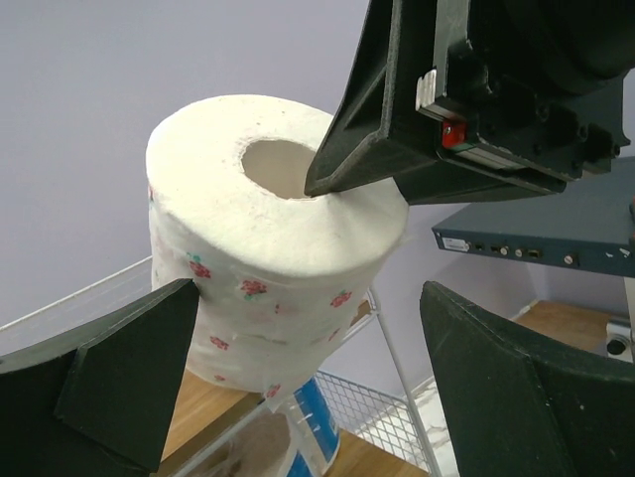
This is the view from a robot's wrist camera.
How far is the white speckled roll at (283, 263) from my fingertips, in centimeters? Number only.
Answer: 2.2
